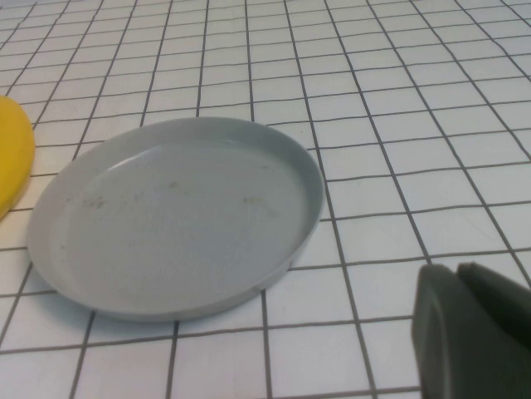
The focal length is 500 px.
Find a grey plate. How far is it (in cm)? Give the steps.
Location: (175, 216)
Edges: (28, 245), (324, 195)
Span in pixels = sqrt((324 - 28)^2 + (245 - 195)^2) = 300 px
Real span: about 18.4 cm
Distance = focal length * real span / span in pixels = 500 * 18.4 / 300 = 30.7 cm
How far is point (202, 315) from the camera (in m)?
0.28
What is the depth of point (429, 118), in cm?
39.8
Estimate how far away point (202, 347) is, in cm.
26.1
